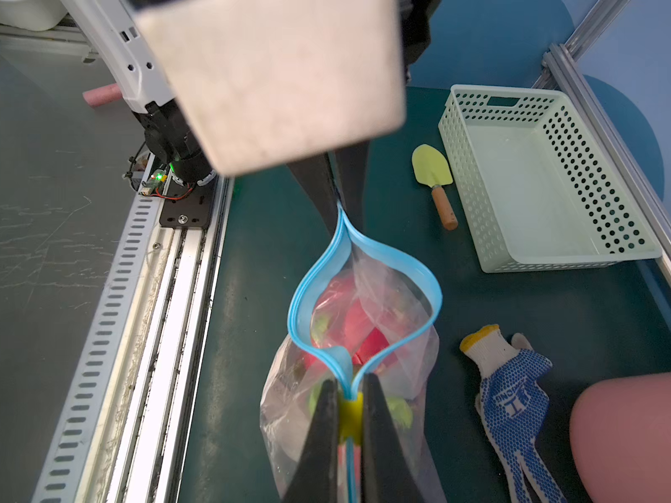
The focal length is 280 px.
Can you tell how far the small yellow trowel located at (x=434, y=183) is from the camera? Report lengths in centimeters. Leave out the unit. 53.5
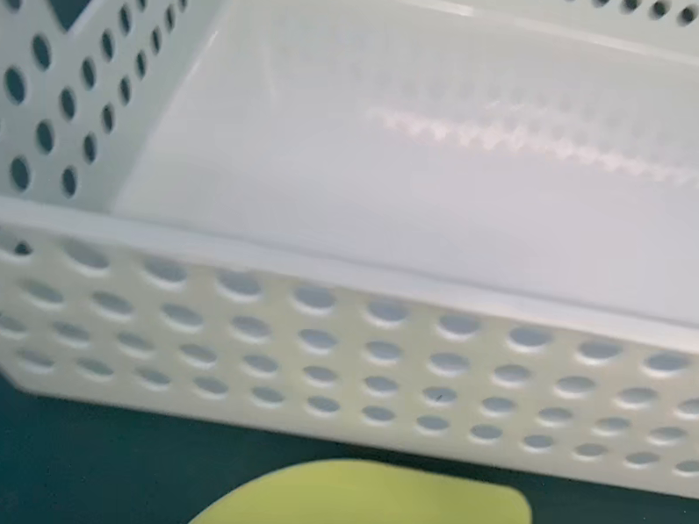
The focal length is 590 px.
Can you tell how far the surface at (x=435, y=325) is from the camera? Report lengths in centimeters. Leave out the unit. 11.4
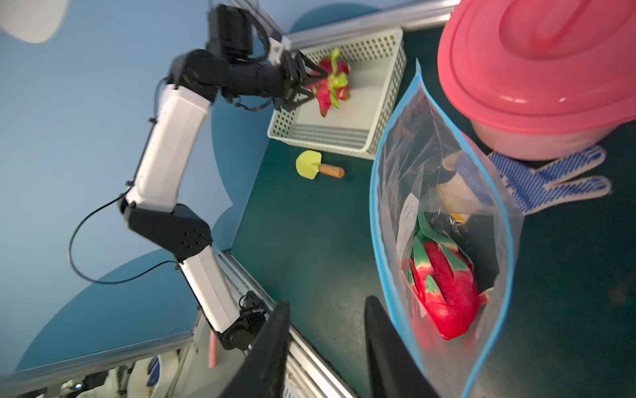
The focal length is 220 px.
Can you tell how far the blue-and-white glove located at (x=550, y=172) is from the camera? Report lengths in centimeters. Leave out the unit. 32.1
